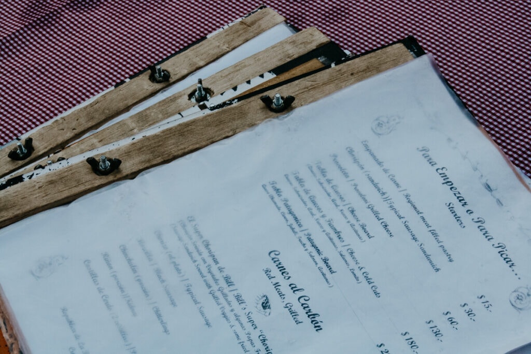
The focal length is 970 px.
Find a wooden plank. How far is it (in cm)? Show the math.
Location: (210, 82)
Opposite edges: (17, 173), (323, 36)
Size in pixels = √((323 - 17)² + (173 - 36)²) = 335 px
True size ≈ 24.5 cm
Distance from the camera = focal length × true size / size in pixels = 970 × 24.5 / 335 = 70.9 cm
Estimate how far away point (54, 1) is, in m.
0.884
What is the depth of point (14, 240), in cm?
58.8
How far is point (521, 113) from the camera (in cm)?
78.0
